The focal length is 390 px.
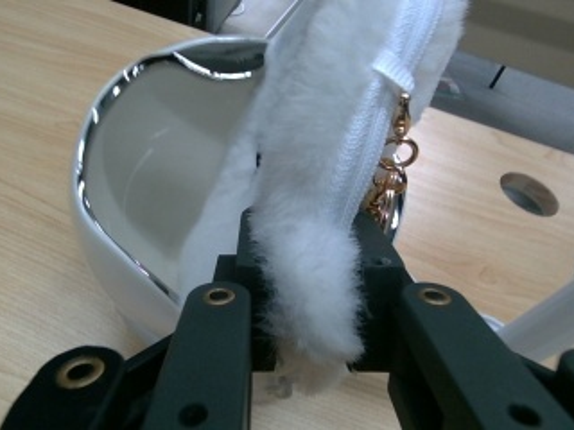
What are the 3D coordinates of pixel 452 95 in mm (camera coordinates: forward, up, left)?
(1807, 546, -757)

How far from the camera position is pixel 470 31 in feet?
4.20

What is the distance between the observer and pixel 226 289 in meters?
0.07

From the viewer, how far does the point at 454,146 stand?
355mm

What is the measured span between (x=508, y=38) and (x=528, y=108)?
0.75 meters

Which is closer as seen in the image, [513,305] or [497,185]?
[513,305]

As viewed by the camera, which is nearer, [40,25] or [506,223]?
[506,223]

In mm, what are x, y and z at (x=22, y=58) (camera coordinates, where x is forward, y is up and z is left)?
(310, 129, 218)

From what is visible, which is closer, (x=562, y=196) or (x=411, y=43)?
(x=411, y=43)

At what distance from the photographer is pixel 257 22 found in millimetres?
1771

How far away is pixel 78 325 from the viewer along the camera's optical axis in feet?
0.61

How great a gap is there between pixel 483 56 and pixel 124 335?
1484mm

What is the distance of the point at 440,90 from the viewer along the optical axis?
1814 mm

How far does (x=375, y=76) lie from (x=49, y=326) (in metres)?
0.19

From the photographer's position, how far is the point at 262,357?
0.255 feet

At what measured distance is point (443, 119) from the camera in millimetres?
381

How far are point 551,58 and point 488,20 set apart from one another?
24.9 centimetres

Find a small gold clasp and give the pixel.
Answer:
(397, 156)
